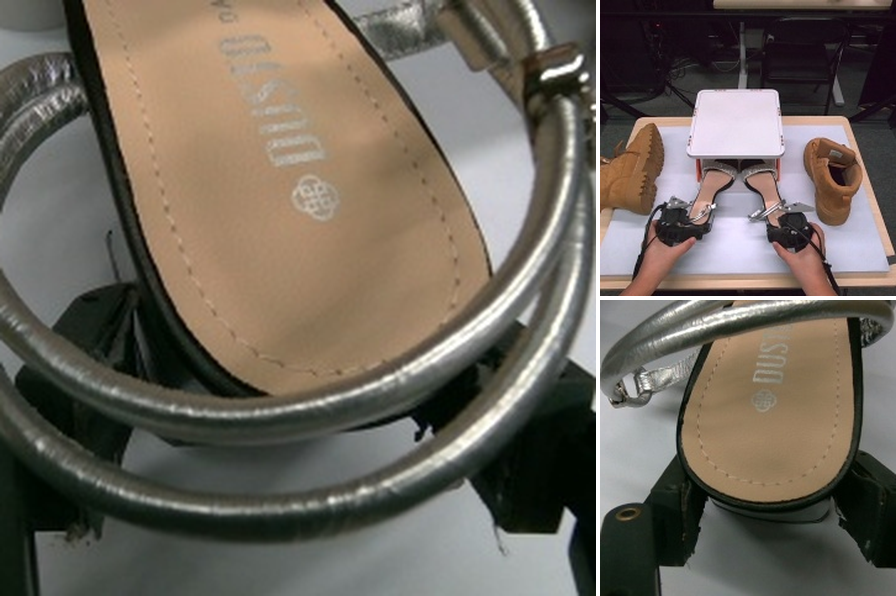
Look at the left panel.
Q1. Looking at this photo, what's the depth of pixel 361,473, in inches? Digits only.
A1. 4.7

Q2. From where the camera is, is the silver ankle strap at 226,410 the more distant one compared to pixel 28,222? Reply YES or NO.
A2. NO

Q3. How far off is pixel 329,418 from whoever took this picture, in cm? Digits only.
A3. 5.6

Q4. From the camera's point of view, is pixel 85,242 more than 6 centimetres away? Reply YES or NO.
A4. YES

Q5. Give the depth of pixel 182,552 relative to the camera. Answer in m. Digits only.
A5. 0.103

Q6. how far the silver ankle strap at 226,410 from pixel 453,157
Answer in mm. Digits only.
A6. 133

